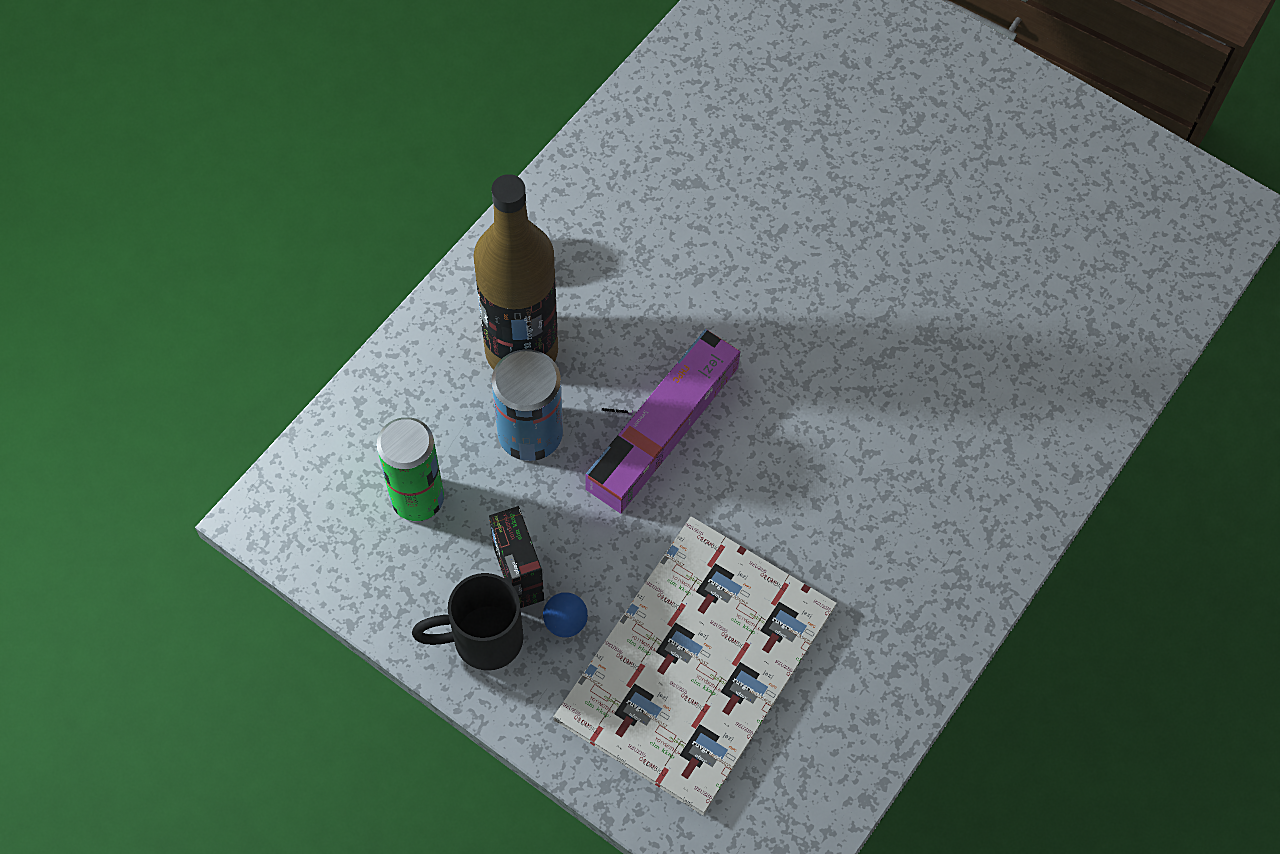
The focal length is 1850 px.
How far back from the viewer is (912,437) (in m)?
1.873

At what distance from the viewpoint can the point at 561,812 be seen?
7.634ft

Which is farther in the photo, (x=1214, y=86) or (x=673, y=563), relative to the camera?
(x=1214, y=86)

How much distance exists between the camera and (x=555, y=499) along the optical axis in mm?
1836

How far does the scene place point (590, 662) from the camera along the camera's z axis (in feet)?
5.742

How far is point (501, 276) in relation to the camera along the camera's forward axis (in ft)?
5.628

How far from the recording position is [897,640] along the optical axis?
1.779 metres

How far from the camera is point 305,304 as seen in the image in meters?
2.636

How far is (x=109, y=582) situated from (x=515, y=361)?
93.9 centimetres

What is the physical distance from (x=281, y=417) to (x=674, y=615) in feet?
3.176

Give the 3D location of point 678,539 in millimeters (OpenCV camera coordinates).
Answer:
(38, 110, 1805)

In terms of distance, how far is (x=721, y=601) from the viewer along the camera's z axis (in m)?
1.778

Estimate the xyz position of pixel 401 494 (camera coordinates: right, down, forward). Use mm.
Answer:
(-228, 64, 1761)

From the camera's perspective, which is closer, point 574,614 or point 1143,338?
point 574,614

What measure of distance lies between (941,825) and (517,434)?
88.3cm

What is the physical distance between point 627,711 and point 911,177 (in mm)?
679
